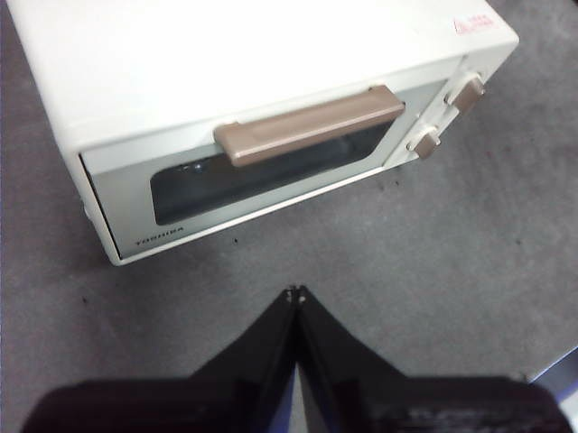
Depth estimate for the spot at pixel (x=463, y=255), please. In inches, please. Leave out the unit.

18.8

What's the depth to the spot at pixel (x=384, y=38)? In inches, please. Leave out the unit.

11.8

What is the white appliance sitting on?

A dark grey surface

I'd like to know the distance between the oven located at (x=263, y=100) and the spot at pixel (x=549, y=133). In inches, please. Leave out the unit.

21.2

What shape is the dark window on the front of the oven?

The window is a long rectangle with rounded corners.

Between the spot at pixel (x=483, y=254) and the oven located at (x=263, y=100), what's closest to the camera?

oven located at (x=263, y=100)

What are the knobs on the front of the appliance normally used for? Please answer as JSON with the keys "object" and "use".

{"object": "knobs", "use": "adjusting the appliance's settings"}

